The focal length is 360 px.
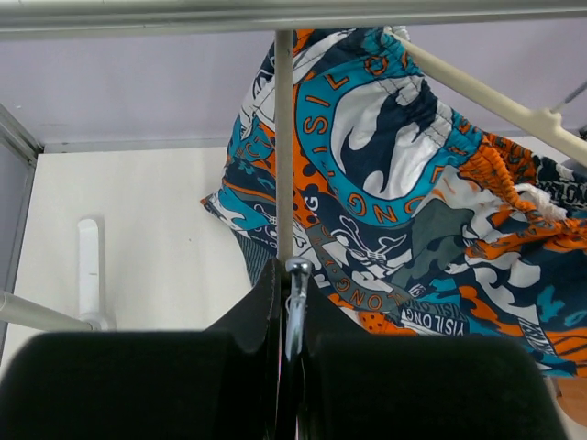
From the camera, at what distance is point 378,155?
259 millimetres

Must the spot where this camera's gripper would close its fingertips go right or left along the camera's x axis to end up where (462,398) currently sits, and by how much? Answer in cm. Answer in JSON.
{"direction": "right", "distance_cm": 1.6}

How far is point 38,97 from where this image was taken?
557 mm

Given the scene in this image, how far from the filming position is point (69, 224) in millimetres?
598

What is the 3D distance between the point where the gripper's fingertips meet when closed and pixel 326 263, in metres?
0.38

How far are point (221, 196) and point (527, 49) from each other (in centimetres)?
55.0

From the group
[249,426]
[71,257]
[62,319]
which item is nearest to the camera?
[249,426]

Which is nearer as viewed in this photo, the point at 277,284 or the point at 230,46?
the point at 277,284

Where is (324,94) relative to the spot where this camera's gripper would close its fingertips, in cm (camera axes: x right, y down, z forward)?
(2.2, -10.9, 10.1)

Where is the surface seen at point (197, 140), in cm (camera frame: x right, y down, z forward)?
(-18.8, -16.0, 69.1)

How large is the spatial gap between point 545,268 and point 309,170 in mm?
196

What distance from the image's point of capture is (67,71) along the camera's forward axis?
1.699 ft

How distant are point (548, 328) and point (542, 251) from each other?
0.07 metres

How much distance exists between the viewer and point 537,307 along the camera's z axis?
0.904ft

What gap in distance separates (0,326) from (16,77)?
0.37m

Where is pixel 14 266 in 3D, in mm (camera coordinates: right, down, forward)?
(-451, 69, 567)

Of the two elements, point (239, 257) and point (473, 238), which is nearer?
point (473, 238)

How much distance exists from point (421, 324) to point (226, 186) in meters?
0.31

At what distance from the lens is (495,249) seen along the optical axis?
289 millimetres

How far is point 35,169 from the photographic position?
636 millimetres

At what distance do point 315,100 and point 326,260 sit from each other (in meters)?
0.29

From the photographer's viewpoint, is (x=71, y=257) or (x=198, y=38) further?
(x=71, y=257)

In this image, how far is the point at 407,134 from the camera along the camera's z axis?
243mm

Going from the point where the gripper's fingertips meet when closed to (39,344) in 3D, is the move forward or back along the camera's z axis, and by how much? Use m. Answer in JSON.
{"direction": "back", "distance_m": 0.115}

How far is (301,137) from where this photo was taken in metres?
0.29

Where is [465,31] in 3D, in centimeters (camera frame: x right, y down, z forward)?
(25.6, -28.8, 53.1)

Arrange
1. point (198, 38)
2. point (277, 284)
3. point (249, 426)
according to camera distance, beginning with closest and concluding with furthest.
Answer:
point (249, 426) < point (277, 284) < point (198, 38)
